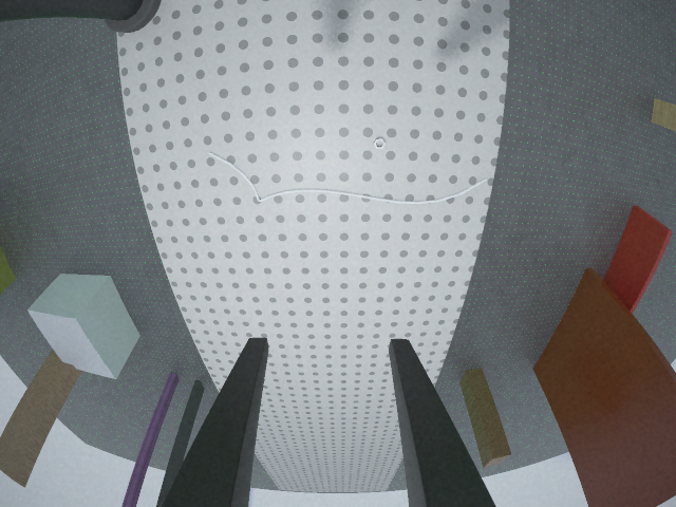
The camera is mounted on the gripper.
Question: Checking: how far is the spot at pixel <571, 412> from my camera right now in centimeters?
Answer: 130.6

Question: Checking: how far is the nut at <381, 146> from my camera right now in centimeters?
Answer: 37.1

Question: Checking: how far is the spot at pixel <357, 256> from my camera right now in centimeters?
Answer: 46.4

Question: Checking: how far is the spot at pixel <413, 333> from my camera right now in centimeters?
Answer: 55.6

